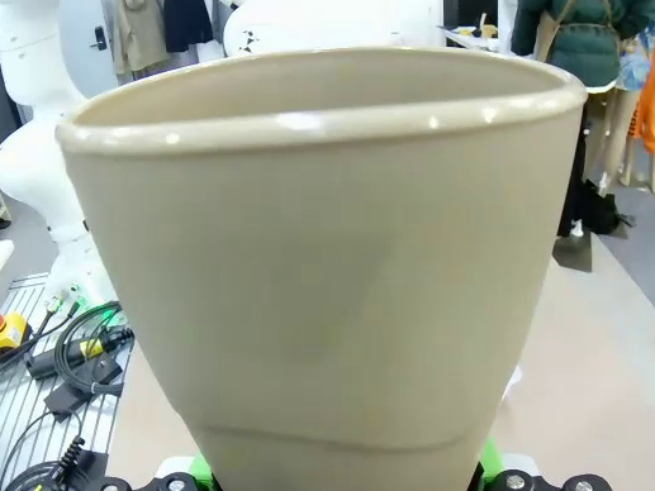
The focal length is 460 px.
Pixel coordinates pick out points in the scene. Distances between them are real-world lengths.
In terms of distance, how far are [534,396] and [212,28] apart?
12.317 feet

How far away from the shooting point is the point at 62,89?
0.65 metres

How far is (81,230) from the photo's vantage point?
745mm

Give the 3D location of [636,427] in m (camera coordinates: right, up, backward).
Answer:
(0.322, -0.183, -0.376)

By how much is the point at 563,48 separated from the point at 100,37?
10.942ft

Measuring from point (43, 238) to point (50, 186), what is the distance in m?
2.36

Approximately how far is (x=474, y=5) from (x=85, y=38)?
322.4 centimetres

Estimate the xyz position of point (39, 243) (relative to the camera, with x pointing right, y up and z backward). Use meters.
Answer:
(-1.821, 0.044, -2.534)

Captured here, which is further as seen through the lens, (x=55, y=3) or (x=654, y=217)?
(x=654, y=217)

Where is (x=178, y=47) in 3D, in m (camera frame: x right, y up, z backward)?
(-1.215, 1.625, -3.395)

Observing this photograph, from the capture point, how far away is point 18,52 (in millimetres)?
548

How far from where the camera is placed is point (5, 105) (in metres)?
4.19

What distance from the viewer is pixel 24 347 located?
0.71m

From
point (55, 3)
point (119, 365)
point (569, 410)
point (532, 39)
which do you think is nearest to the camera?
point (569, 410)

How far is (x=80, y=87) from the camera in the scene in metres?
3.37

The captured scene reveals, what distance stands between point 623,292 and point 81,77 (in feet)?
13.26

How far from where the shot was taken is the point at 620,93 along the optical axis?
5.528 ft

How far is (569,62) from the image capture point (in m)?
1.44

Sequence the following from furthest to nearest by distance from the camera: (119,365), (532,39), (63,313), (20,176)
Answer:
(532,39), (63,313), (119,365), (20,176)

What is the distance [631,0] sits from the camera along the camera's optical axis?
4.350 feet

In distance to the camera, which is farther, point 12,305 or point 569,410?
point 12,305

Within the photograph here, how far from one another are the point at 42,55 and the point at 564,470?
0.87 meters
